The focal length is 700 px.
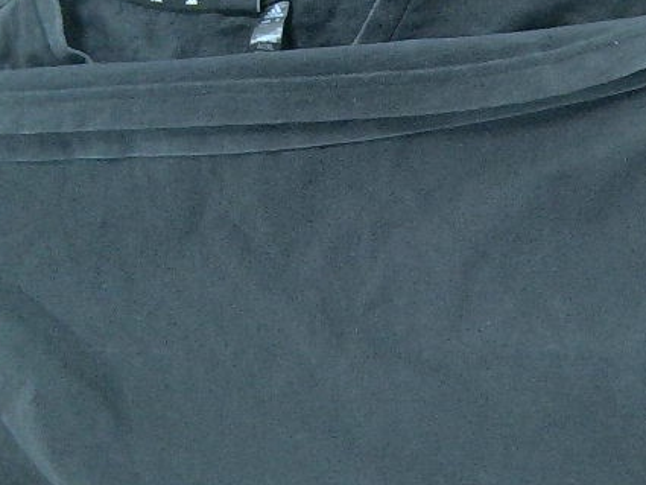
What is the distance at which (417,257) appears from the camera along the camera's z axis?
1.168 ft

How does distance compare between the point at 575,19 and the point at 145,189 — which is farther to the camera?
the point at 145,189

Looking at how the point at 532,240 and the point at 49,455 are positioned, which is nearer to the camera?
the point at 532,240

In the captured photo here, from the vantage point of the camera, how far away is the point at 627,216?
334mm

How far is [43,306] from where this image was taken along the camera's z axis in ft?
1.289

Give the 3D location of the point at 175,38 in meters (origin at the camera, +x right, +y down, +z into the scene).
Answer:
(-0.078, -0.108, 0.381)

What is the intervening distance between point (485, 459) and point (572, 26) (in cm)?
21.5

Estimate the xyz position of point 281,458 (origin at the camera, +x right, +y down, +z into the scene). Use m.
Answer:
(-0.021, 0.112, 0.362)

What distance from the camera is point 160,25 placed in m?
0.382

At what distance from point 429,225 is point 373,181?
37 millimetres

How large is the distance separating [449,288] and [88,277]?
19.2 cm

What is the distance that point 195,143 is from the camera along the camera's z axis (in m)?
0.375

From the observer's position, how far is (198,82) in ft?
1.228

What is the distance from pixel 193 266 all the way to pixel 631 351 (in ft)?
0.742

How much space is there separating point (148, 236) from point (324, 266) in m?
0.096

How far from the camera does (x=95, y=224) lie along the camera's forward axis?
0.384m

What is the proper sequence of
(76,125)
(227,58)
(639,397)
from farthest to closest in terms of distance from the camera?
(76,125) > (227,58) > (639,397)

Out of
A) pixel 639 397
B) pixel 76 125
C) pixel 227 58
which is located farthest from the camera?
pixel 76 125

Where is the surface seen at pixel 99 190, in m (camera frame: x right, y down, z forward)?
(-0.119, -0.027, 0.385)

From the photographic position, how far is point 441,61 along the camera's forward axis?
34.5 cm

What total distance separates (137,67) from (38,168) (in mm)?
78

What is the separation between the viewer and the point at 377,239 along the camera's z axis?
1.181 ft

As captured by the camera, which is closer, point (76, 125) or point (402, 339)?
point (402, 339)
